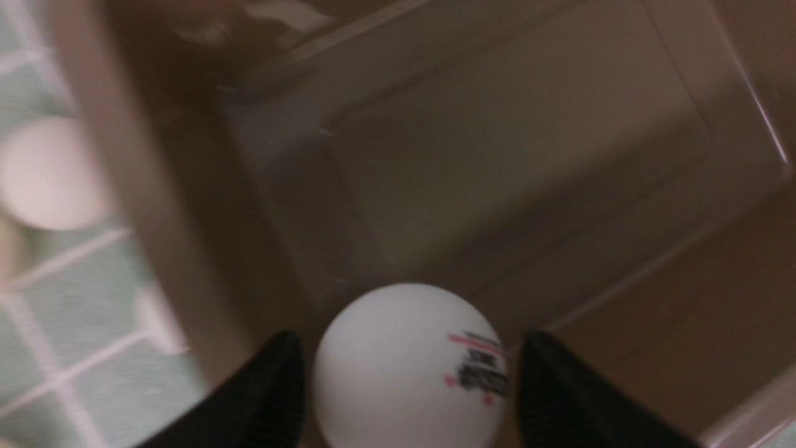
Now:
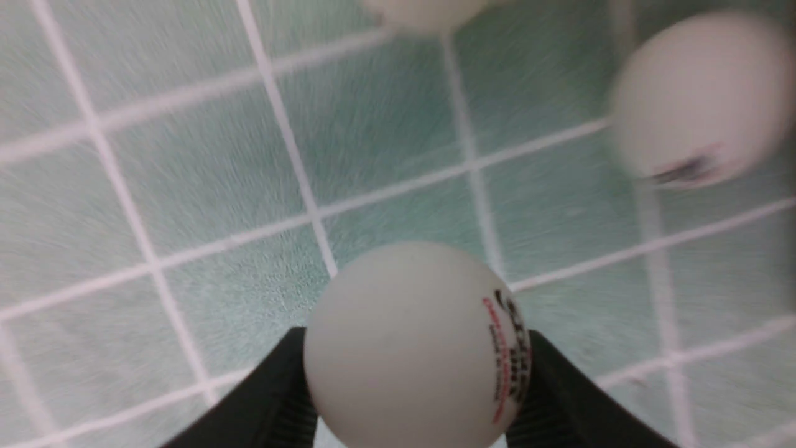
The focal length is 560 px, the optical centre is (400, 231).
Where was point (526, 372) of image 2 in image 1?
on the gripper
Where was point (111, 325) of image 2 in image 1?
out of view
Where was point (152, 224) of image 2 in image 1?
out of view
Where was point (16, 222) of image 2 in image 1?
out of view
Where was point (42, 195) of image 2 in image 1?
out of view
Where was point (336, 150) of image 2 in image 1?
out of view
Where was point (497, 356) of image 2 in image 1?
moved
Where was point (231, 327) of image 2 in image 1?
out of view
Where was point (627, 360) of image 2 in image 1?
out of view
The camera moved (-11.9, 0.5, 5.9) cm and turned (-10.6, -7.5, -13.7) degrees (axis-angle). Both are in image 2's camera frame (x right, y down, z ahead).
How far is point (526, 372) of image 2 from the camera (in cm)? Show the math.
In image 1: it moves with the camera, so can't triangulate
Depth by eye ~ 9.5 cm
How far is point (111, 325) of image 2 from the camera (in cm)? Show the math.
In image 1: out of view, so can't triangulate
Depth by eye ~ 16.8 cm
